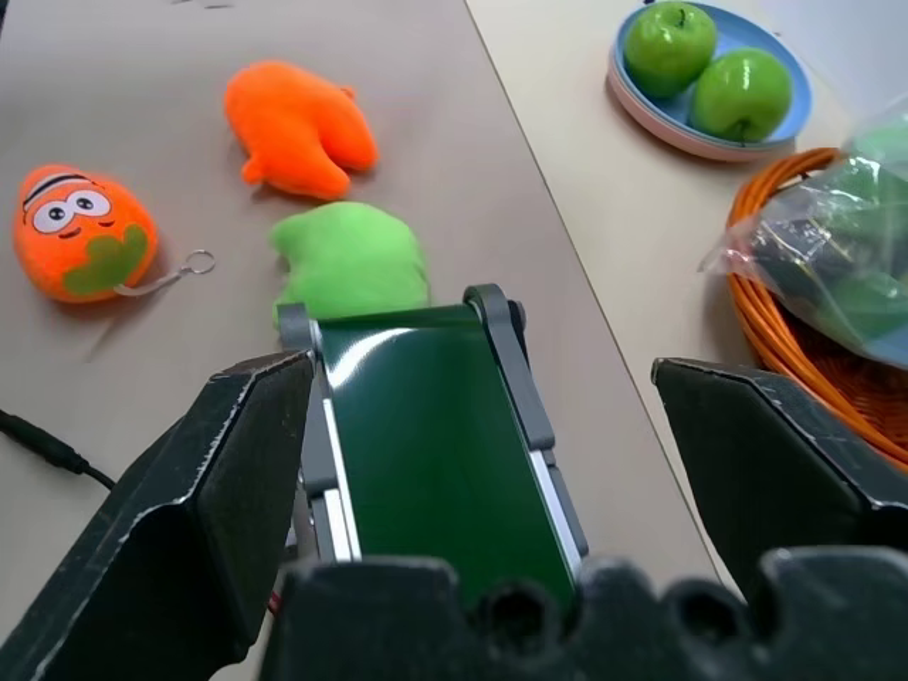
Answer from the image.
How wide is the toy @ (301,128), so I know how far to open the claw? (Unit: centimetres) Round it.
Roughly 10 centimetres
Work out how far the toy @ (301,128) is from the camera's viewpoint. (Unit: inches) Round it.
Roughly 14 inches
